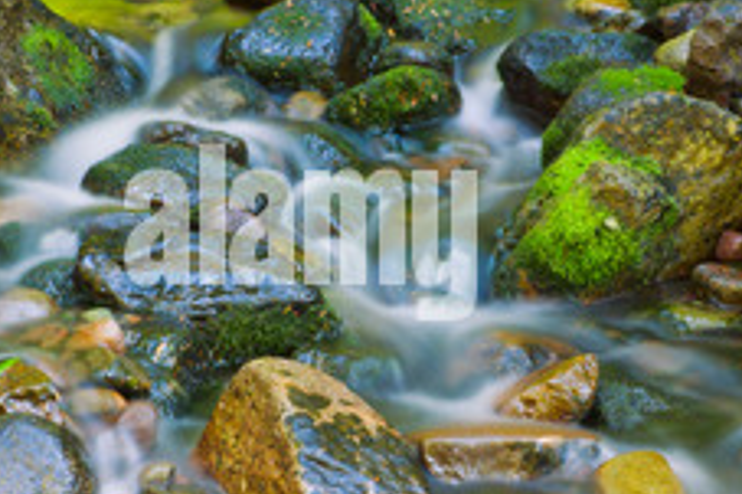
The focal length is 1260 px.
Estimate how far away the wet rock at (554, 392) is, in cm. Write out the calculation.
Edge pixels: (501, 398), (596, 397)
Real size ≈ 31.1 cm
Apparent size = √((596 - 501)² + (398 - 397)²) = 95 px
Depth = focal length × real size / apparent size = 1260 × 31.1 / 95 = 412.5 cm
